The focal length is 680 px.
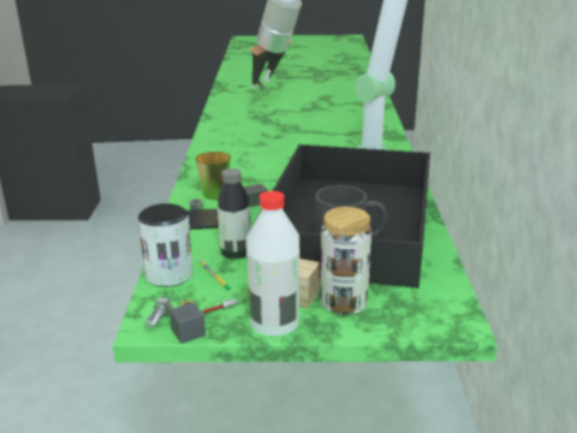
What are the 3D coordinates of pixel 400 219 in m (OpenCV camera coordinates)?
(0.202, 0.005, 1.214)

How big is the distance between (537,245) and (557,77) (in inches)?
13.40

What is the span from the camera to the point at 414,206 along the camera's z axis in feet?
4.143

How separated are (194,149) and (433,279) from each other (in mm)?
722

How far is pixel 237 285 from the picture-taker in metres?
1.024

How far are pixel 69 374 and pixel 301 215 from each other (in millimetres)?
1222

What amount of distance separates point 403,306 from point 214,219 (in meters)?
0.402

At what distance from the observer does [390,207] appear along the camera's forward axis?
125.9 cm

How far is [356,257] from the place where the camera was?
0.905 m

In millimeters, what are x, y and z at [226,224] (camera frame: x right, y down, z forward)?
(-98, 12, 1071)

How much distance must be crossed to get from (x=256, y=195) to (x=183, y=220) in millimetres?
297

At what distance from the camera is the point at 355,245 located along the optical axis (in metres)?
0.896

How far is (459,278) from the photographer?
3.402 feet

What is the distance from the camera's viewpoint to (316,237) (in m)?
1.010

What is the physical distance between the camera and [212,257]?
1.101m

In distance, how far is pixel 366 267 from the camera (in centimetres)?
92.5

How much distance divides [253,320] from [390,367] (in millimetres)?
1294

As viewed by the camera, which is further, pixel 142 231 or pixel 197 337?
pixel 142 231

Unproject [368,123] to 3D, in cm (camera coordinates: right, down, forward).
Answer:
(16.6, -19.3, 140.7)
